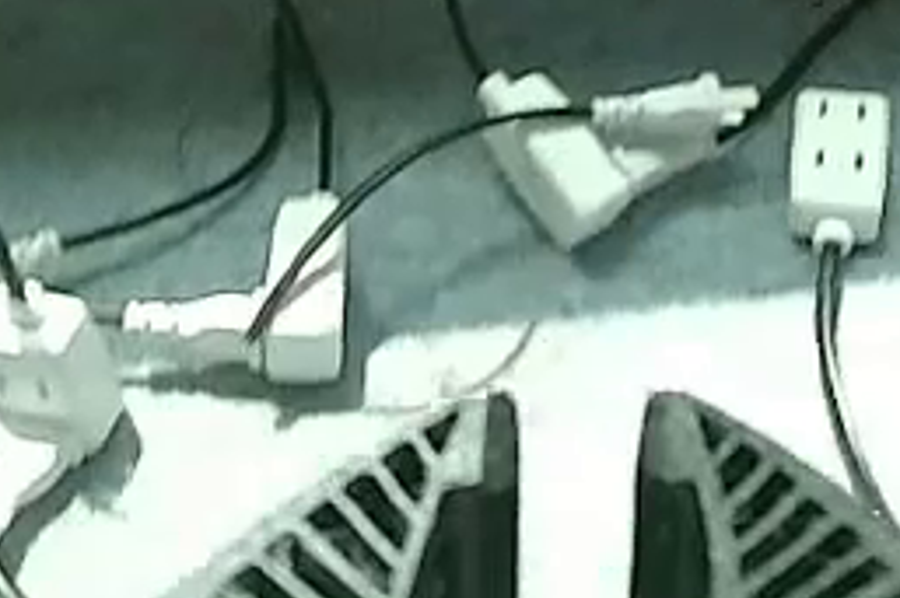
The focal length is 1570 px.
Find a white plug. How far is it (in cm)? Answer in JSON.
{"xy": [845, 127], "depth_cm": 49.4}
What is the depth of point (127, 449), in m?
0.432
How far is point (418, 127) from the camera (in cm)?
51.3
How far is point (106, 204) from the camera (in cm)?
48.9
